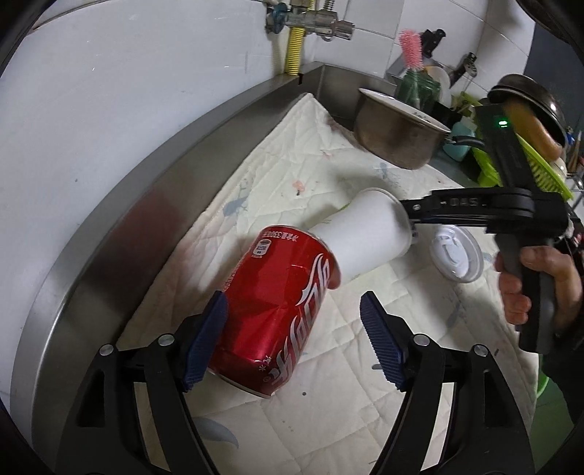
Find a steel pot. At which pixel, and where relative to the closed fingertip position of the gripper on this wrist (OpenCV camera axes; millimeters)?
(397, 135), offset (165, -195, 174)

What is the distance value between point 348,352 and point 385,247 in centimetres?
9.4

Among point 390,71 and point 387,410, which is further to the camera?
point 390,71

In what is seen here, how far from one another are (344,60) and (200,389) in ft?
1.95

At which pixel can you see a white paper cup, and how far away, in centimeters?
(365, 238), 17.2 centimeters

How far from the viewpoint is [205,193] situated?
15.9cm

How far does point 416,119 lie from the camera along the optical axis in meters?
0.27

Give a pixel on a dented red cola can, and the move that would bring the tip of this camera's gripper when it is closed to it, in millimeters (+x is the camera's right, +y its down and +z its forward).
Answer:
[270,311], offset (-13, 6, -12)

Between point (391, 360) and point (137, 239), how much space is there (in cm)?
13.3

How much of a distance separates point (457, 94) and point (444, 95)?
13.6cm

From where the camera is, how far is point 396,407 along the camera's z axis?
0.13 meters

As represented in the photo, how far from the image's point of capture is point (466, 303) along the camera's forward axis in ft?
0.66

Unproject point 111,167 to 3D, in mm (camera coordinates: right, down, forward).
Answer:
(-102, -38, 90)

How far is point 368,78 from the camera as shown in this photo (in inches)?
15.30

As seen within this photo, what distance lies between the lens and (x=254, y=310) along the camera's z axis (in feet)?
0.39

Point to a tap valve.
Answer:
[310, 18]

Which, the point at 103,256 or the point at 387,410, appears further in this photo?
the point at 387,410

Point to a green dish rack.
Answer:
(548,177)

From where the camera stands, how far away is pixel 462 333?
178 millimetres

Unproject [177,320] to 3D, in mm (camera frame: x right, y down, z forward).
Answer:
(-86, 62, 141)

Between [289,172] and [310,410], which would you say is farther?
[289,172]

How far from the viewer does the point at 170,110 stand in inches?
4.67

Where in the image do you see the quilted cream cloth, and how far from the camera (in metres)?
(328, 420), 0.128 metres
